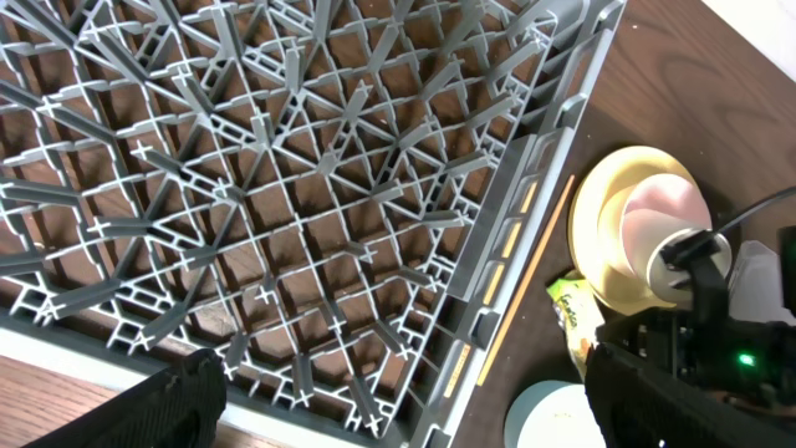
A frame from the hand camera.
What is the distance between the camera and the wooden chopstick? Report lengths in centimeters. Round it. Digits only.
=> 43
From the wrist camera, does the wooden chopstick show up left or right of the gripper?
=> right
